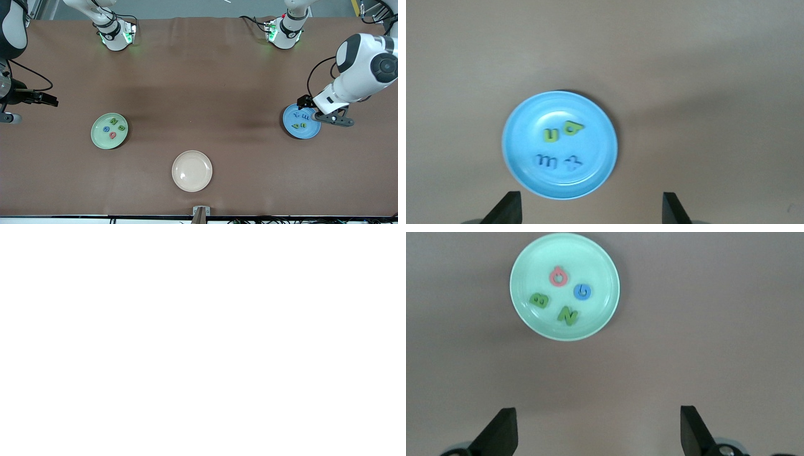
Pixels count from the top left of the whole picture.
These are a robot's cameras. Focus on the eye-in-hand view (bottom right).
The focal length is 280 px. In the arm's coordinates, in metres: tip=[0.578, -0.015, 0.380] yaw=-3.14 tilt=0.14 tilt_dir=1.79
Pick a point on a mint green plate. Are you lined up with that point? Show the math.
Mint green plate: pixel (597, 265)
Where the gripper would land: (603, 292)
Error right in the image ≈ -0.010 m
Error up in the image ≈ 0.050 m
Image right, in the arm's axes = (cos(yaw), sin(yaw)) = (cos(-3.14), sin(-3.14)) = (-1.000, -0.002)
Image up, in the arm's axes = (-sin(yaw), cos(yaw)) = (0.002, -1.000)
Move = error right × image right + error up × image up = -0.010 × (-1.000, -0.002) + 0.050 × (0.002, -1.000) = (0.010, -0.050) m
Goal = tip + move = (0.578, -0.015) + (0.010, -0.050) = (0.588, -0.065) m
Distance to move = √(0.010² + (-0.050)²) = 0.051 m
Lined up (within 0.02 m)? 0.051 ≥ 0.02, so no
